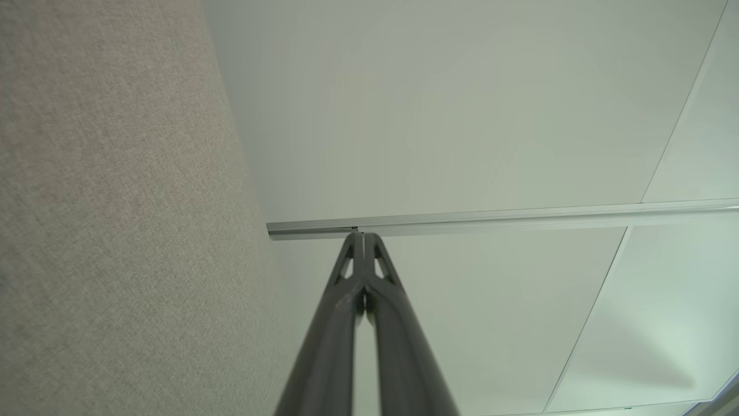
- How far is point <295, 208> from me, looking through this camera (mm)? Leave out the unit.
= 485
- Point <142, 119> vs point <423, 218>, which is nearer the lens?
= point <142, 119>
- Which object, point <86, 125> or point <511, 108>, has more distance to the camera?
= point <511, 108>
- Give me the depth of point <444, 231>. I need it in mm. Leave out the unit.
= 487
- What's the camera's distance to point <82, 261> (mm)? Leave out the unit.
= 143
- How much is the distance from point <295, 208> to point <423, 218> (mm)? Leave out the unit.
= 219
